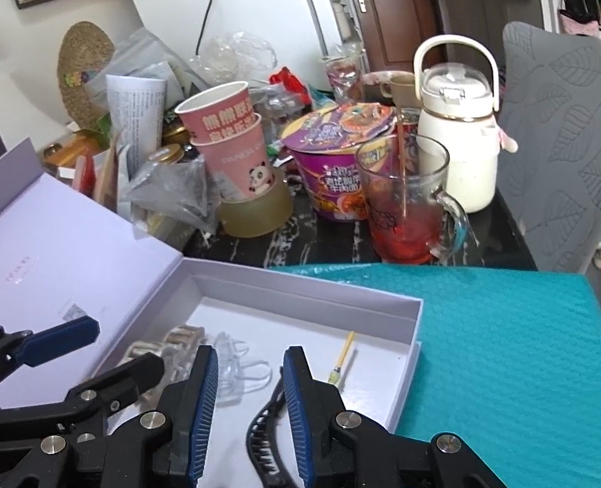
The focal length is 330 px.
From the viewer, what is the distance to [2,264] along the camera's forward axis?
234 mm

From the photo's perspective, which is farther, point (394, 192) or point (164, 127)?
point (164, 127)

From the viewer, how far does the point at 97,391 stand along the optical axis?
0.369 ft

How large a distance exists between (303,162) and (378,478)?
0.337m

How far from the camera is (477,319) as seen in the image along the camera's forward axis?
24.7 centimetres

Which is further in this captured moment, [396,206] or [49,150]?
[49,150]

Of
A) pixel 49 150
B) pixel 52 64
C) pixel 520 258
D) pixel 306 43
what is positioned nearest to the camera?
pixel 520 258

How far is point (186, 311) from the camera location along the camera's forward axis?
314 mm

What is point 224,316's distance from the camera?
1.016 ft

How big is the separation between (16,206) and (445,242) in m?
0.463

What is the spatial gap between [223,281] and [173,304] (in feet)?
0.177

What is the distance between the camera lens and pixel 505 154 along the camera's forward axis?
613 millimetres

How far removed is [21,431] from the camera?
76 millimetres

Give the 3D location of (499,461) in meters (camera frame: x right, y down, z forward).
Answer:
(0.143, 0.140, 0.161)

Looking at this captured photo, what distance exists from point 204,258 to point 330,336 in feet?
0.695

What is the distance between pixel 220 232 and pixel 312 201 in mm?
131

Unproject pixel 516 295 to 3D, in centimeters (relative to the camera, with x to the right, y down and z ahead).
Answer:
(19.3, 4.0, 24.8)

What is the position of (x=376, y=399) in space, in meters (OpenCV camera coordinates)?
(0.058, 0.111, 0.220)

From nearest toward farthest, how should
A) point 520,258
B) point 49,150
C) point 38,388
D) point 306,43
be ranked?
point 38,388 → point 520,258 → point 49,150 → point 306,43

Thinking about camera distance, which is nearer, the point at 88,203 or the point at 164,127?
the point at 88,203

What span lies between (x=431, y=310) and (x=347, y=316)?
7.6cm

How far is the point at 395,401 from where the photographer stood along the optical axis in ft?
0.546

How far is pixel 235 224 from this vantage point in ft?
1.357
